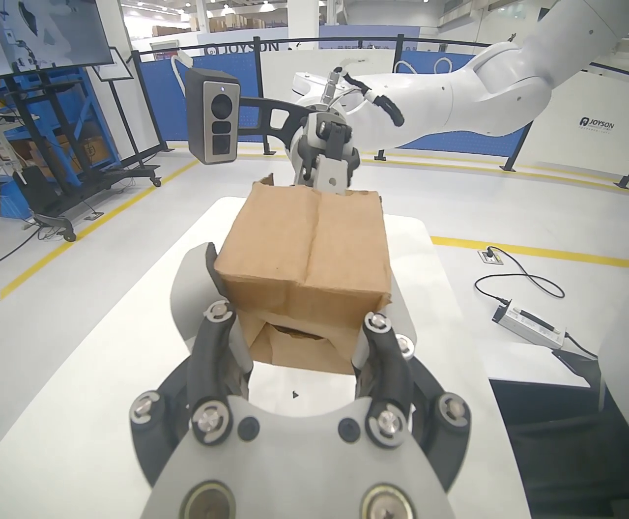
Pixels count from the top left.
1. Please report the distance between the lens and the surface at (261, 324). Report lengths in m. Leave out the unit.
0.11
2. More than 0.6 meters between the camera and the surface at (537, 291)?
yes
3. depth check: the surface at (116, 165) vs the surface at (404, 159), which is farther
surface at (404, 159)
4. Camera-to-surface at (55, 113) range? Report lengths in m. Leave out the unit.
1.69
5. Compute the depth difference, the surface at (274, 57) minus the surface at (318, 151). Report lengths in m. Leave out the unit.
2.22
